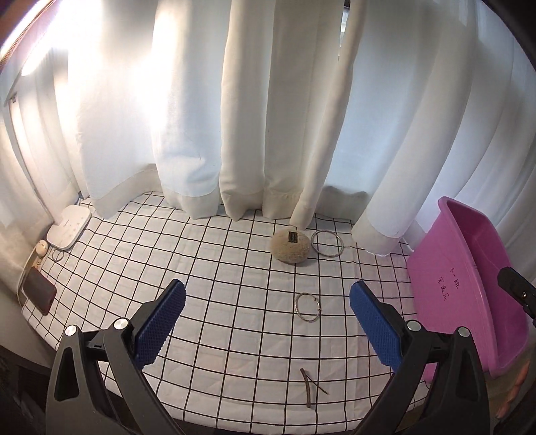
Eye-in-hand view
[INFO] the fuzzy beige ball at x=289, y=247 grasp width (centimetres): 7.3
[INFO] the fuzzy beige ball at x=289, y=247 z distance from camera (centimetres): 36.9
